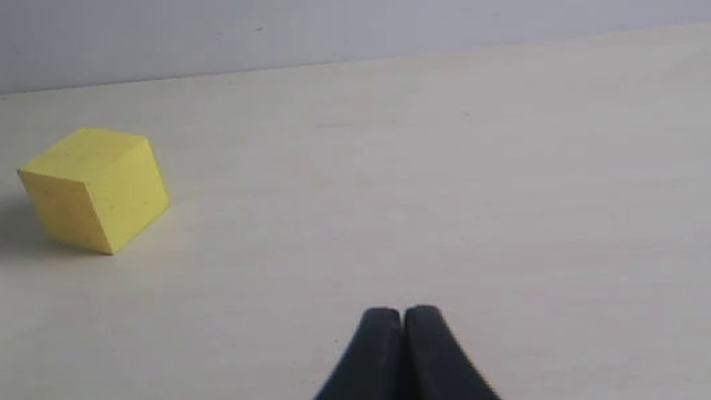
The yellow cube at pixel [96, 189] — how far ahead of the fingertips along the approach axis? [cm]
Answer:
about 29.4 cm
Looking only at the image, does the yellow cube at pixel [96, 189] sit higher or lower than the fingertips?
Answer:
higher
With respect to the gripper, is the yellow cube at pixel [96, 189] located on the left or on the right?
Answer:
left
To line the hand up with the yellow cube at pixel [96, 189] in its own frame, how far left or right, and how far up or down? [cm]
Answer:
left 18.9 cm / down 8.4 cm
